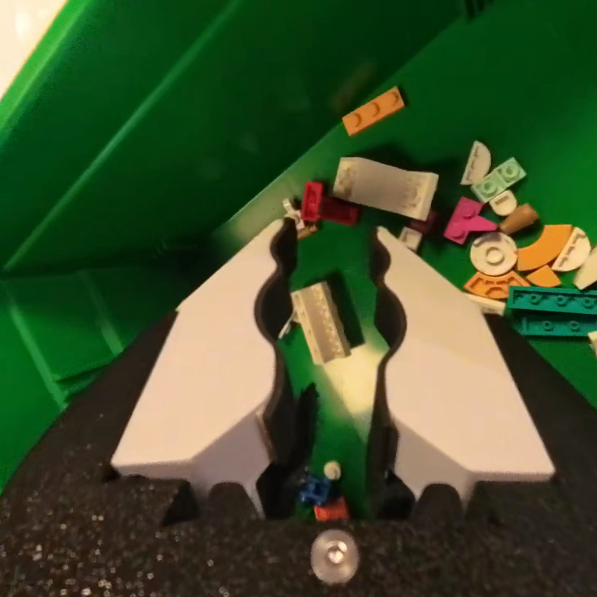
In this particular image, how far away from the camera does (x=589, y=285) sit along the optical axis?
13.1 centimetres

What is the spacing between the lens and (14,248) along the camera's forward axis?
141 millimetres

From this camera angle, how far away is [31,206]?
12.6cm

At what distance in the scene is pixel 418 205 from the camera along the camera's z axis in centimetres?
14.1

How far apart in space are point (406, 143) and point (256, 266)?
8.5cm

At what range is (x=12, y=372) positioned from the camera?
5.52 inches

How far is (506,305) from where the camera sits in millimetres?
144

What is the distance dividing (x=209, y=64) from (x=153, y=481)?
0.10m

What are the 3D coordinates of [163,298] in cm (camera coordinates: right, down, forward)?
(-6.1, -0.1, 19.5)

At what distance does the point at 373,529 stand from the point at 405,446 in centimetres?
1.9

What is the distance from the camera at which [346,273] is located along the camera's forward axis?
0.17 meters

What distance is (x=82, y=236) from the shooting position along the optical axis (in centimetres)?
15.2

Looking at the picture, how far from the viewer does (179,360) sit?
85 millimetres

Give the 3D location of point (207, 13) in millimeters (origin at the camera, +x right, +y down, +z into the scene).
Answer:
(-21, -68, 95)

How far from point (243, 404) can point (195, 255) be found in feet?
0.47

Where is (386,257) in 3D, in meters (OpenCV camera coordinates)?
(0.025, -0.012, 0.114)

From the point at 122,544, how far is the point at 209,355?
0.115ft
